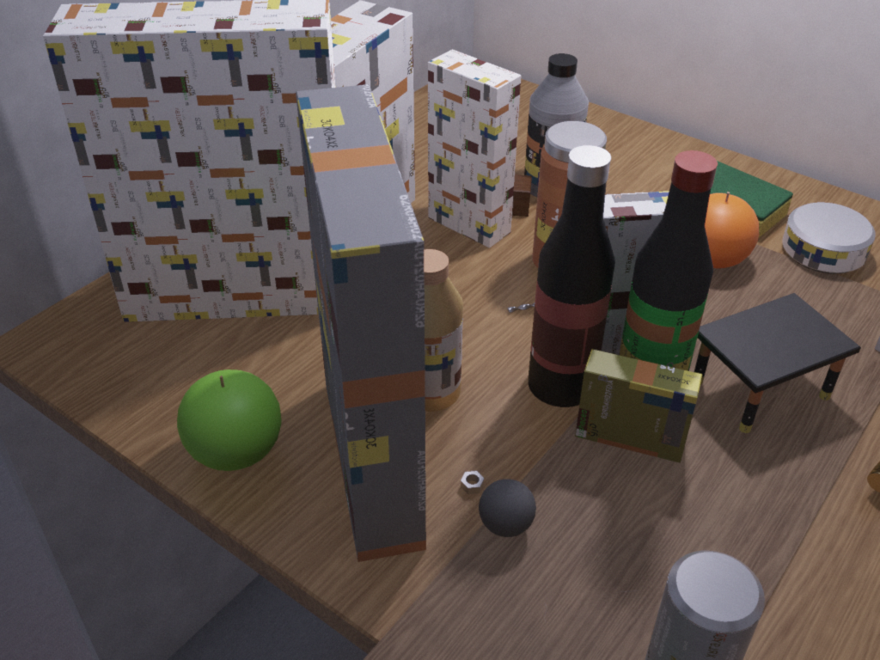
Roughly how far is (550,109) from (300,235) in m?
0.32

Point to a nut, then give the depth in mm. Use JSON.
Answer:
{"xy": [472, 478], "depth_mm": 757}

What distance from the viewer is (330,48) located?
76.1cm

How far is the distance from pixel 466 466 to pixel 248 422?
17.8 cm

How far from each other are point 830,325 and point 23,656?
45.76 inches

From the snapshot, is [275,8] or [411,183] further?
[411,183]

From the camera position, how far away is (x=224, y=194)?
0.82 metres

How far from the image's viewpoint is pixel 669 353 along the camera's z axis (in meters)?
0.77

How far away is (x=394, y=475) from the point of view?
646mm

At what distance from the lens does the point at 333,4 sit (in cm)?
106.5

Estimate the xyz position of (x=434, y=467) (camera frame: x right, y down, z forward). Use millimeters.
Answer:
(-5, 111, 770)

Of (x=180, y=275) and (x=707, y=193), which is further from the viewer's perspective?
(x=180, y=275)

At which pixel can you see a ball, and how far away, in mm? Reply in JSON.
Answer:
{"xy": [507, 508], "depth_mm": 689}

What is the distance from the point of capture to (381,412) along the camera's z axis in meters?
0.60

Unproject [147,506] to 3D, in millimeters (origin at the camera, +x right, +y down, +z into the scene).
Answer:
(-359, 217, 1165)

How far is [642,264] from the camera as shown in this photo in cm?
73.5

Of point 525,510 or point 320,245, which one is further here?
point 525,510

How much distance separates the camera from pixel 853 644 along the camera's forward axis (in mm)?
653

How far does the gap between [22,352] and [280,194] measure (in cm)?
28.5
